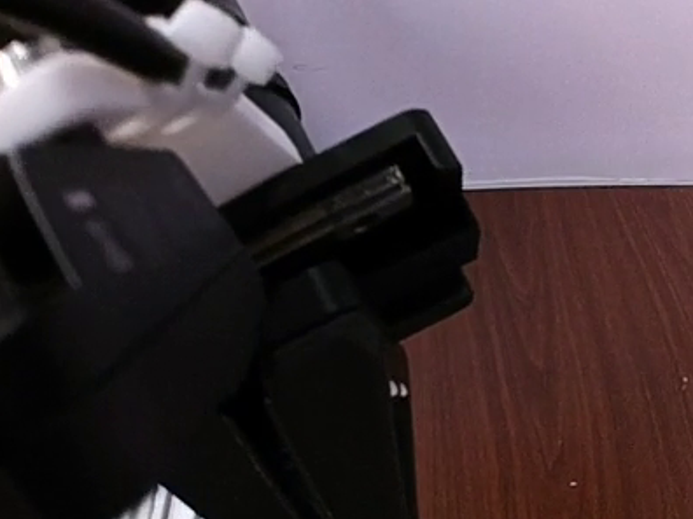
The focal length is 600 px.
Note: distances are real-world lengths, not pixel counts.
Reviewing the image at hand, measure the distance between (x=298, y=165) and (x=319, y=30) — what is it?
21.58 inches

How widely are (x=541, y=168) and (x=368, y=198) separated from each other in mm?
662

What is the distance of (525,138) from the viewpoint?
0.680m

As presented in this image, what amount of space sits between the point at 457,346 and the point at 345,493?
45.2cm

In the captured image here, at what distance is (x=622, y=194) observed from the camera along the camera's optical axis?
2.124 ft

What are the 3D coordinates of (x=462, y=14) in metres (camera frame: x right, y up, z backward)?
(0.119, 0.256, -0.576)

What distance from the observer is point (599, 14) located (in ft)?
1.849

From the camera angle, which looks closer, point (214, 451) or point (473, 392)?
point (214, 451)

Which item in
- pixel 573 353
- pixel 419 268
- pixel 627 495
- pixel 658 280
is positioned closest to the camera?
pixel 419 268

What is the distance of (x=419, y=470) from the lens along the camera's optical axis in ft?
1.484

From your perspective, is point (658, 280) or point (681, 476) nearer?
point (681, 476)

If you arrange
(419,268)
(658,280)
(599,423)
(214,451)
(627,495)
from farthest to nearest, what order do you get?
(658,280), (599,423), (627,495), (419,268), (214,451)

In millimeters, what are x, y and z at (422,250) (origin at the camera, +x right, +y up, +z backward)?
(15, 2, -119)

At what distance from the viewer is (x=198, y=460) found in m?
0.093

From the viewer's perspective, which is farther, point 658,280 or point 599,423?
point 658,280

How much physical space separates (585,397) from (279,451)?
444 millimetres

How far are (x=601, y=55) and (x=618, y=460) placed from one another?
0.432 metres

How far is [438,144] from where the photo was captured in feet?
0.333

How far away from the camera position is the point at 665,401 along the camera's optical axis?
0.458m

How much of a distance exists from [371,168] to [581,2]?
576 mm

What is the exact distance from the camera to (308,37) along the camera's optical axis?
0.602m

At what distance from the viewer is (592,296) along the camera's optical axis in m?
0.550

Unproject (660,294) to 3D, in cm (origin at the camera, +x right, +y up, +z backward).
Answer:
(31.5, -3.1, -53.9)
